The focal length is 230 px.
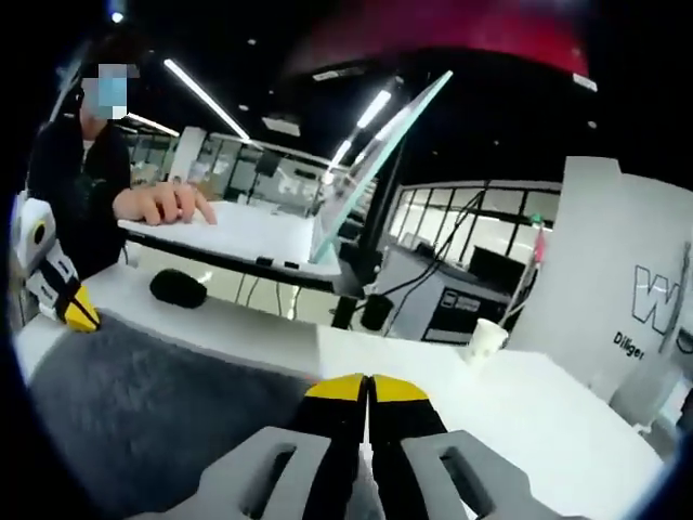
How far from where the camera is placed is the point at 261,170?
279.0 centimetres

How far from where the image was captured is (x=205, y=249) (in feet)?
0.58

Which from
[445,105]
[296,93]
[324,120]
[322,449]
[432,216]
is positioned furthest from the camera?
[432,216]

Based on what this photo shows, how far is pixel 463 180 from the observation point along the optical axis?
412.4 cm

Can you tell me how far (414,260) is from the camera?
225.4cm

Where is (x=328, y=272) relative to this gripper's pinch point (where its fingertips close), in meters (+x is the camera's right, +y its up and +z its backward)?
(-0.041, 0.054, -0.085)

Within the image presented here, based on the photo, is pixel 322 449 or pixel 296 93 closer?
pixel 322 449

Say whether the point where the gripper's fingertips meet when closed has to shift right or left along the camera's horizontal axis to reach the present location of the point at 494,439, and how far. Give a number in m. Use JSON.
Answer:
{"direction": "right", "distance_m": 0.160}

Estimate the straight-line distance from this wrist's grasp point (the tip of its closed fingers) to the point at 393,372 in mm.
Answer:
202

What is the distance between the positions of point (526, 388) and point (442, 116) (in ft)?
10.93

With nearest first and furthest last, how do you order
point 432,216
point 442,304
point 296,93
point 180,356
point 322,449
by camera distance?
point 322,449, point 180,356, point 442,304, point 296,93, point 432,216

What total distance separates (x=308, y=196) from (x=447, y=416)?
528.6 centimetres

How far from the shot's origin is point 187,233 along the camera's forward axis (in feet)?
0.60

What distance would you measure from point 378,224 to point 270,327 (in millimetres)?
243

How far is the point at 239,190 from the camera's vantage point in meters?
4.71

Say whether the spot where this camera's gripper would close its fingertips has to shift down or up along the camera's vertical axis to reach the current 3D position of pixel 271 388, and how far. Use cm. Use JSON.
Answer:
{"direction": "down", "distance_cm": 5.9}

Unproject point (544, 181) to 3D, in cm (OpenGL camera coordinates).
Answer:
(275.9, 134.4, -242.3)

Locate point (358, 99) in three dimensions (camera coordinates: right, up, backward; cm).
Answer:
(-2.2, 263.1, -279.4)

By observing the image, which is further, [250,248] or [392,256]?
[392,256]

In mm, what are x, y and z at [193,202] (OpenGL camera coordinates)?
(-187, 77, -199)

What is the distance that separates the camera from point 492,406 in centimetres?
26.6

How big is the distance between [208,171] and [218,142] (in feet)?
2.60

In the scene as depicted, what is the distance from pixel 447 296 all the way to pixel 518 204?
2.39 metres

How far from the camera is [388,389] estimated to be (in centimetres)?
9.0

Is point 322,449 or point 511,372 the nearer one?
point 322,449

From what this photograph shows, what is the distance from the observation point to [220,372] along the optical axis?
18.0cm

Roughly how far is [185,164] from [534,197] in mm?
7492
